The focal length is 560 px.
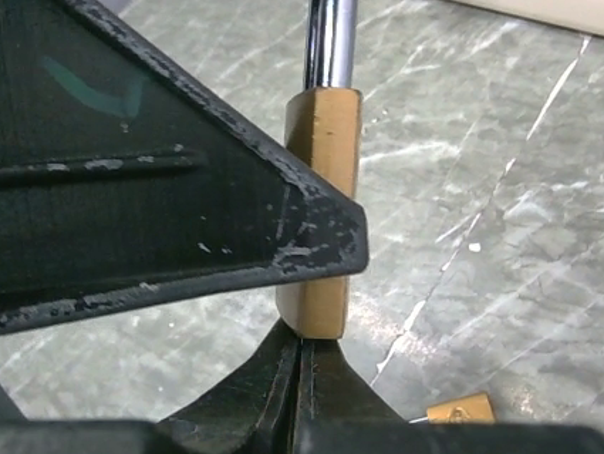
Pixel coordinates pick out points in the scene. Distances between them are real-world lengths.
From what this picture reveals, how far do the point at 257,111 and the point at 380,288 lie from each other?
0.654 feet

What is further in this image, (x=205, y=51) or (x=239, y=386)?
(x=205, y=51)

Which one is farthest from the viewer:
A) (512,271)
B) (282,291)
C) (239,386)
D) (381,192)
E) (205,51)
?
(205,51)

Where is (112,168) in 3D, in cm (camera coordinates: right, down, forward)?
(-3.0, -0.9, 9.2)

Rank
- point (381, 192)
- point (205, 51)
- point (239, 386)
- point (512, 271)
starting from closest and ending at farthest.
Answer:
1. point (239, 386)
2. point (512, 271)
3. point (381, 192)
4. point (205, 51)

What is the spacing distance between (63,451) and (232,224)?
0.221 ft

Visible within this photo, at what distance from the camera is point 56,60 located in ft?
0.30

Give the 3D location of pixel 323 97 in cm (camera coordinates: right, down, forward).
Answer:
(0.4, -2.4, 10.7)

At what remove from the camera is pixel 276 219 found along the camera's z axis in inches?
3.95

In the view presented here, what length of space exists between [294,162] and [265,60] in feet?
1.34

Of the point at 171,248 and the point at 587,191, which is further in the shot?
the point at 587,191

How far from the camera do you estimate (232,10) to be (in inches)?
21.50

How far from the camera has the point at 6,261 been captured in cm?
9.2

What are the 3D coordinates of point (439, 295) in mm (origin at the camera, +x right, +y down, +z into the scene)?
(77, 38, 307)

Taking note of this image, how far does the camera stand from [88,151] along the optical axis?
93mm

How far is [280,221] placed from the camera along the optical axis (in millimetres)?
100

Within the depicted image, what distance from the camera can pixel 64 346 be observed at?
1.398 ft

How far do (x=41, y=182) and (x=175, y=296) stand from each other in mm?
28

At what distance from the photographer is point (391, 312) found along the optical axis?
0.32 m

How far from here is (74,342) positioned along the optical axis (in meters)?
0.42

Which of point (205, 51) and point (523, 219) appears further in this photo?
point (205, 51)

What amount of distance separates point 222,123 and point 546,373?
229 millimetres

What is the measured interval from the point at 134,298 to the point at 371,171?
0.29m
